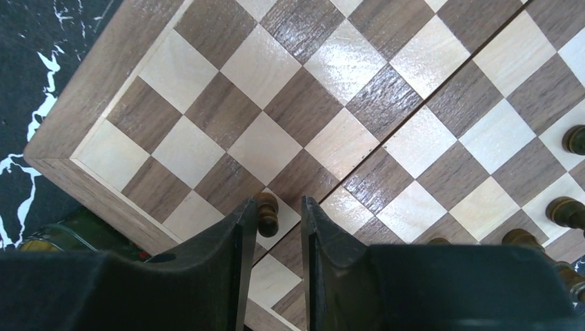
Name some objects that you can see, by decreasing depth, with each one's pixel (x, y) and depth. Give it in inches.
dark brown chess piece: [267, 203]; 6.6 in
dark brown chess piece: [563, 211]; 6.5 in
wooden chessboard: [408, 121]; 6.2 in

